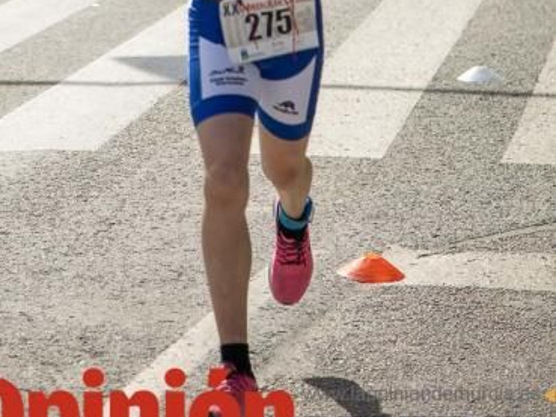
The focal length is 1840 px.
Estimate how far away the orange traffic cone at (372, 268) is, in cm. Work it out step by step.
Edge pixels: (339, 273), (405, 274)
True span ≈ 19.9 cm
Span in pixels = √((405 - 339)² + (274 - 273)²) = 66 px
Depth = focal length · true span / span in pixels = 1840 · 19.9 / 66 = 554.8 cm
